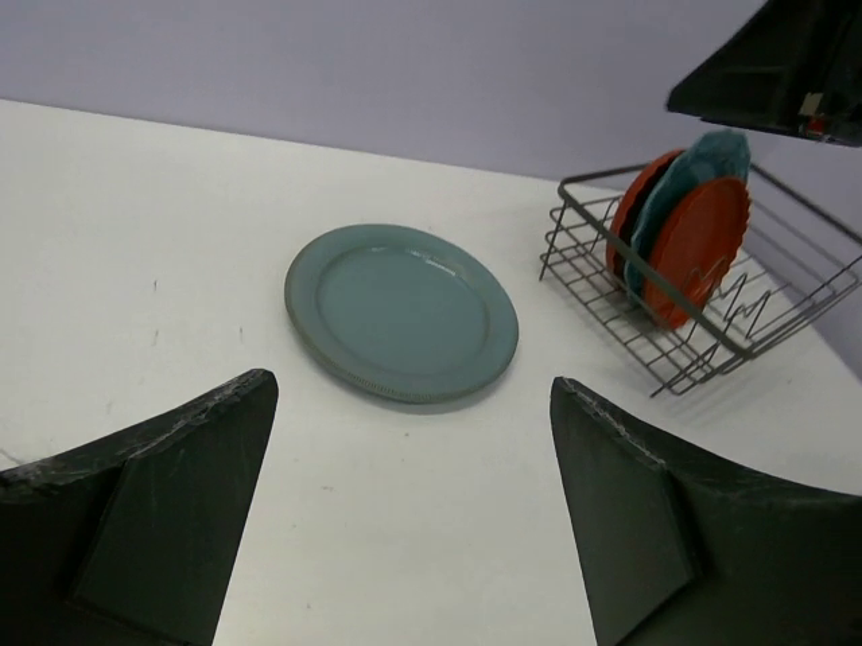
Query: What's the fingertip-to-target distance if the target is the rack located at (x=699, y=315) in inches?
Result: Approximately 15.0 inches.
Query: how far r the fingers from the flat plate located at (x=411, y=390)
Use inches.
Result: Approximately 11.1 inches.
